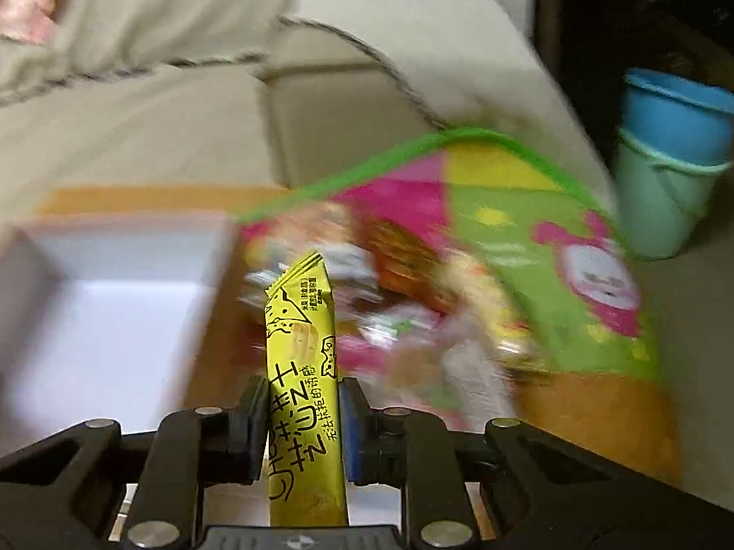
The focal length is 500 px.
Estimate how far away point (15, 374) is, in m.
0.320
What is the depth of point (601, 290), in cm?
31.8
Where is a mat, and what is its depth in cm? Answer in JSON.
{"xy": [547, 289], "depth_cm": 31.9}
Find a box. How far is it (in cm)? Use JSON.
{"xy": [120, 302], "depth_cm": 35.9}
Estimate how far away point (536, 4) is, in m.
0.584
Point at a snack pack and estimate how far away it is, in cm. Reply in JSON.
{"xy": [303, 387], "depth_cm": 12.0}
